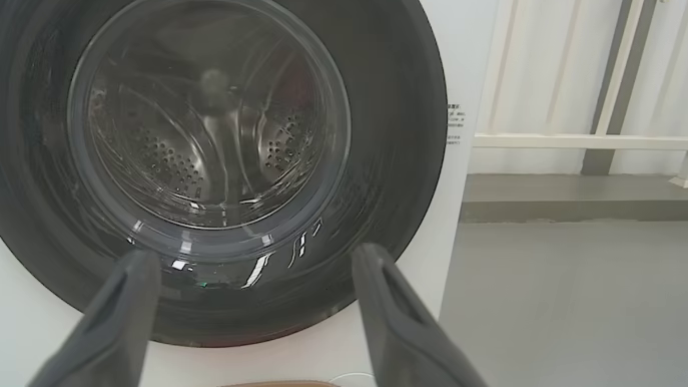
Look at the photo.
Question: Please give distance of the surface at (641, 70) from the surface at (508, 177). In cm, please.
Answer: 57.6 centimeters

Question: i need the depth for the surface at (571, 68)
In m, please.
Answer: 1.804 meters

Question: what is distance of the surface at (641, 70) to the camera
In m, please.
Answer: 1.842 meters

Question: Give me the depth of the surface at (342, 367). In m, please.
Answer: 0.677 meters

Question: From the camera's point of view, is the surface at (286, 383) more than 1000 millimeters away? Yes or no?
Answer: no

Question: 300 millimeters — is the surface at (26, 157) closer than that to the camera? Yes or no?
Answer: no

